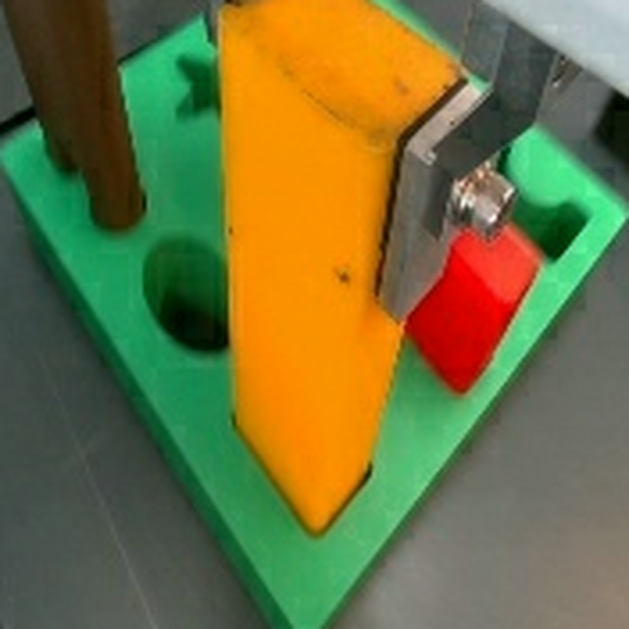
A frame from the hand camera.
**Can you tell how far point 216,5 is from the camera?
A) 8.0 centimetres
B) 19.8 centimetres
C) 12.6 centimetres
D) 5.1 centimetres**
C

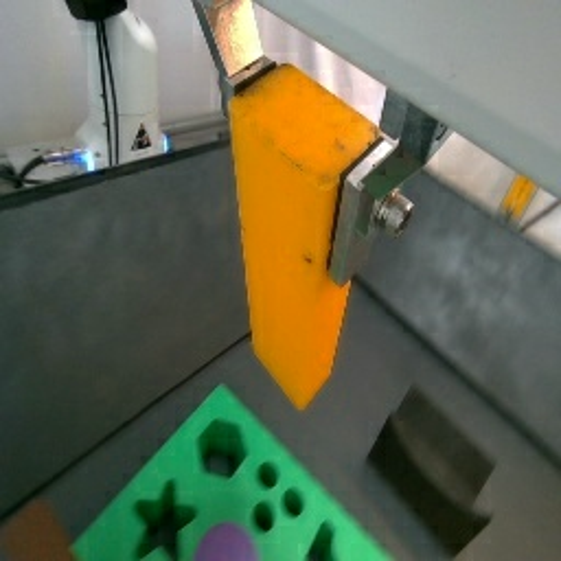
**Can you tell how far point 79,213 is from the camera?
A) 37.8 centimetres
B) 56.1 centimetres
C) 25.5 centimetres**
A

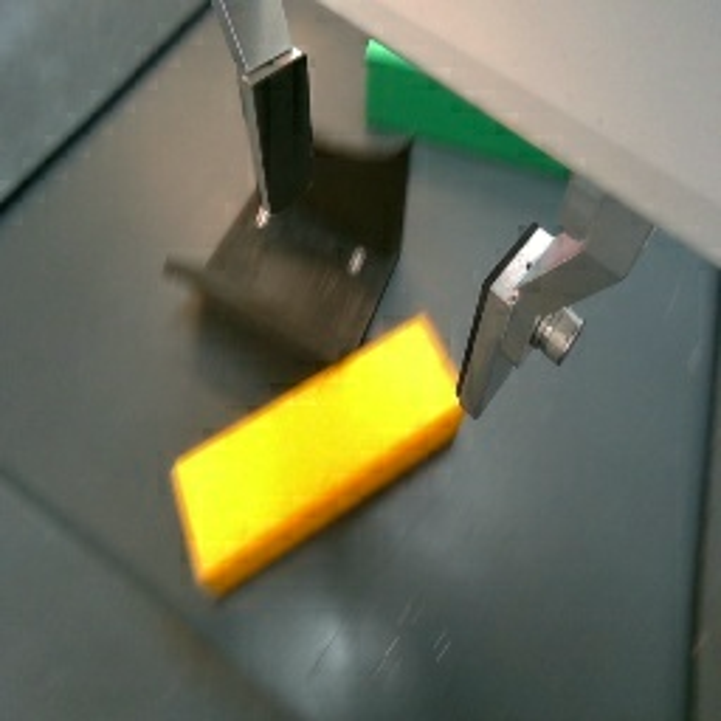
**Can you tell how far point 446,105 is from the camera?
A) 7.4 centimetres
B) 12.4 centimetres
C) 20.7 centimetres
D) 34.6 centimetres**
D

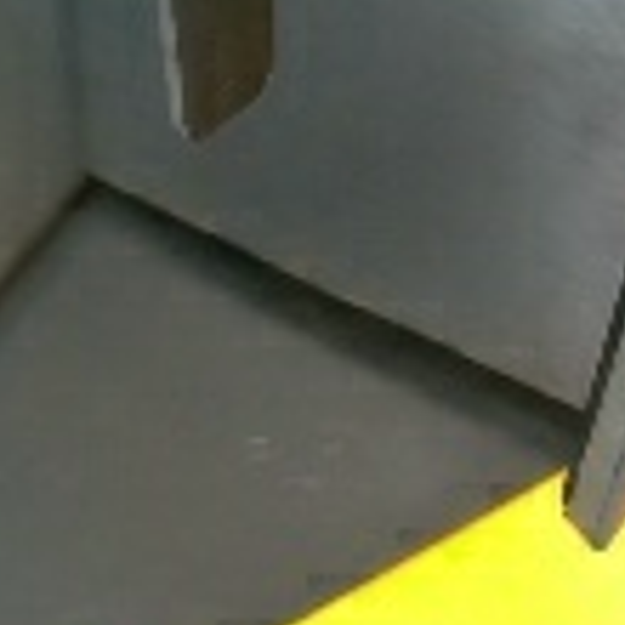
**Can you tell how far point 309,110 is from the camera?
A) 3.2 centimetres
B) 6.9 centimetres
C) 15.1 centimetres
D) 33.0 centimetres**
D

